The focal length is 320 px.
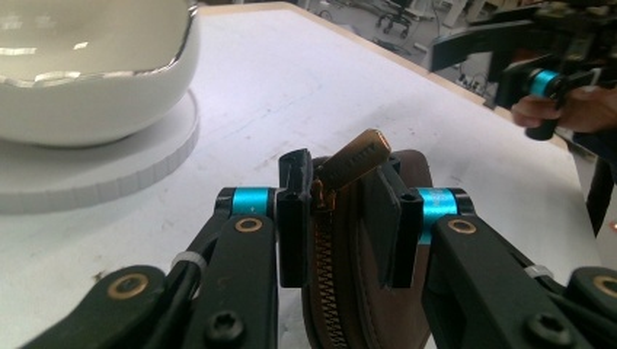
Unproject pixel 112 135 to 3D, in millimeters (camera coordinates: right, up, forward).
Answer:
(-102, 20, 164)

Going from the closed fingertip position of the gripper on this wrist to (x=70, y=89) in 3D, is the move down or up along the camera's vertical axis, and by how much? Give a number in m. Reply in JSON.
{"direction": "up", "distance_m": 0.041}

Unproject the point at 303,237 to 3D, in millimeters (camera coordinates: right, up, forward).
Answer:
(-1, -17, 81)

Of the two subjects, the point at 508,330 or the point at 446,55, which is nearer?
the point at 508,330

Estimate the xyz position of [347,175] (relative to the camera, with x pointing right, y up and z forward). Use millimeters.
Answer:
(12, -1, 99)

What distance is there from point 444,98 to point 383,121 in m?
0.164

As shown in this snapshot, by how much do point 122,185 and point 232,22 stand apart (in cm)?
33.3

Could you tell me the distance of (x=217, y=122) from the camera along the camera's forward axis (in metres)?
0.252

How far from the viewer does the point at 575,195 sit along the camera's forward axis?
34.0cm

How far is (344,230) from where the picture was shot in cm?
10.0

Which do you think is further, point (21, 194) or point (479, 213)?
point (479, 213)

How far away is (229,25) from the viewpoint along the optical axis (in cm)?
41.7

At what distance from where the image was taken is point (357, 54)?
47.6cm

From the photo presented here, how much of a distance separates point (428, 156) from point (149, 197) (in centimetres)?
24.9

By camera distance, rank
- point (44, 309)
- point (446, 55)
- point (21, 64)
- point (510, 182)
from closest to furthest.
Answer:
point (44, 309) → point (21, 64) → point (446, 55) → point (510, 182)

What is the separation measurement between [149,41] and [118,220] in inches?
4.48

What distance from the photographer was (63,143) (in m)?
0.155

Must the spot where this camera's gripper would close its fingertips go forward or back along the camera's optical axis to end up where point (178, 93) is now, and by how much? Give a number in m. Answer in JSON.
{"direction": "forward", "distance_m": 0.063}

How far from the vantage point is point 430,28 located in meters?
3.423

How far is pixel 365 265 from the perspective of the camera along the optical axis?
0.100 m

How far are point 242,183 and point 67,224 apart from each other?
0.313 ft

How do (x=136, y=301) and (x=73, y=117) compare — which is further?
(x=73, y=117)

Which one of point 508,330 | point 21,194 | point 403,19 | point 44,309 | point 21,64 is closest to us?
point 508,330

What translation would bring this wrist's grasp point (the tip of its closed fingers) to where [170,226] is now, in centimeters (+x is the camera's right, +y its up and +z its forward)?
(-8.5, -2.2, 5.9)

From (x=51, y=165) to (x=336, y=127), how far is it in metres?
0.216

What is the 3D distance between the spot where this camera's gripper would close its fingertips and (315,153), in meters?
0.147

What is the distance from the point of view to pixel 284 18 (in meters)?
0.514
